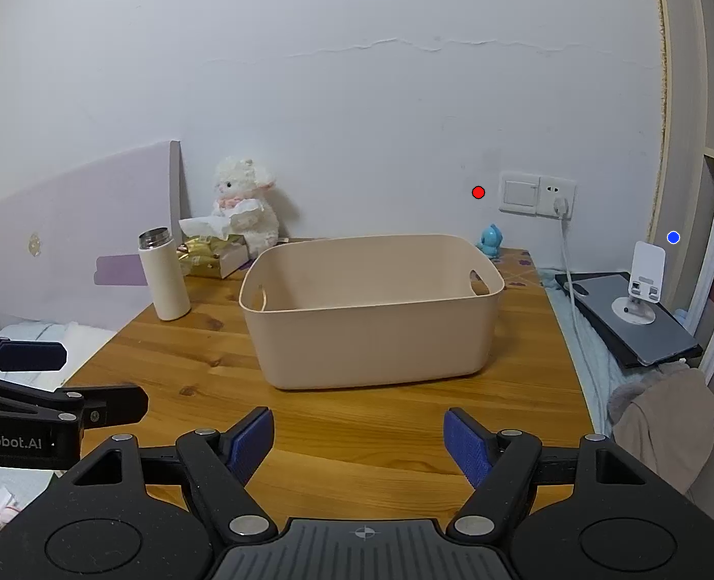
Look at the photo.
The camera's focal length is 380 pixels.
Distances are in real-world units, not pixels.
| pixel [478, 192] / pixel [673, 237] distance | 50.7 cm |
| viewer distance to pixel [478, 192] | 78.9 cm |
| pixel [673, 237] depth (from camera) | 67.5 cm |
